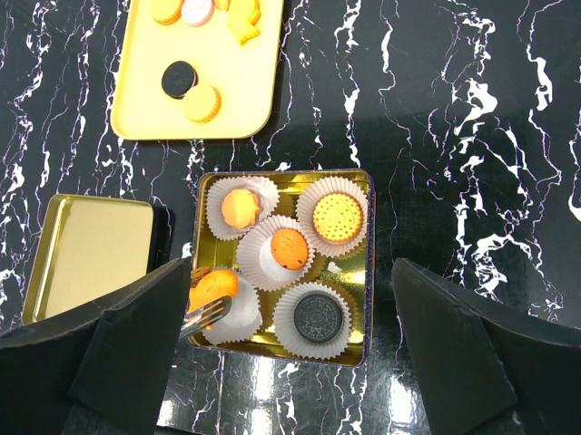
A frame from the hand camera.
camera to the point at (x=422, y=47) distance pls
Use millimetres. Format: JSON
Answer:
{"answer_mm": 364}
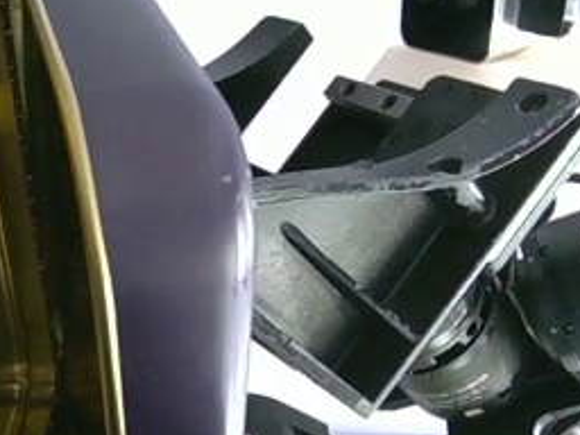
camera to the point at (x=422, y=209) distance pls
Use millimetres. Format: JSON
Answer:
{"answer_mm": 239}
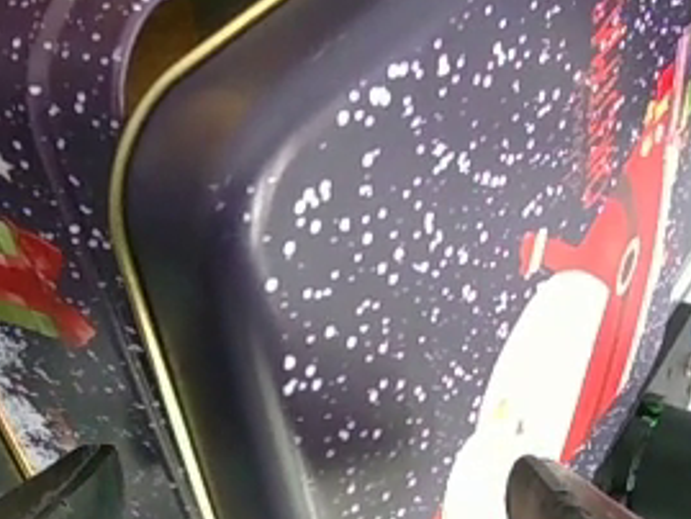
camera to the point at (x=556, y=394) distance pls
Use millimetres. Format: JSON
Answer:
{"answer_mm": 202}
